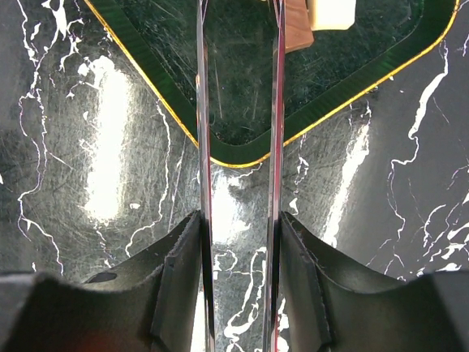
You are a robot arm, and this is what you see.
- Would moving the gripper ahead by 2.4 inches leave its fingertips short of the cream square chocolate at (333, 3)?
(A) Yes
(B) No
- A
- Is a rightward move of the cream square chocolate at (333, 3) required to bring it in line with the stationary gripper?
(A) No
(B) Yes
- A
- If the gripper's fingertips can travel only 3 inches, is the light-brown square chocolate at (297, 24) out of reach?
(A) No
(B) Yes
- B
